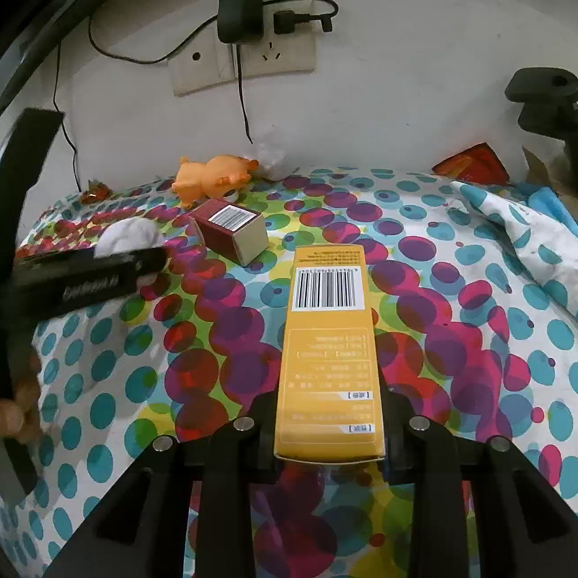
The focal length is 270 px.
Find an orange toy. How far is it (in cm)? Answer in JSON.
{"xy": [192, 177], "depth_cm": 21.5}
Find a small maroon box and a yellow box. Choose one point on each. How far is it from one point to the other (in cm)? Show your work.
Small maroon box: at (234, 231), depth ≈ 15.1 cm
Yellow box: at (330, 420), depth ≈ 7.5 cm
Gap across the image ≈ 9.5 cm
Depth gap = 15.1 - 7.5 = 7.6 cm
Distance = sqrt(gap across the image^2 + depth gap^2) = sqrt(9.5^2 + 7.6^2) = 12.2 cm
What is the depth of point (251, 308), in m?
0.149
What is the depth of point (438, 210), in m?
0.203
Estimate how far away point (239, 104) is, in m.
0.205
